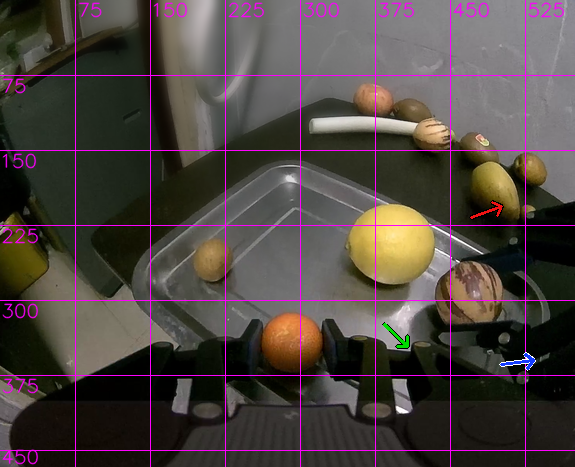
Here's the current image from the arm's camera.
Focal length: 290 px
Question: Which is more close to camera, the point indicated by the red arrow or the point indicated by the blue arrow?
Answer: the point indicated by the blue arrow

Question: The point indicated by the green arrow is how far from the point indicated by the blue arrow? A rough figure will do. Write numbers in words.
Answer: nine centimetres

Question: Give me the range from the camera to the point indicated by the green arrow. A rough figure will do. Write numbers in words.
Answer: eighteen centimetres

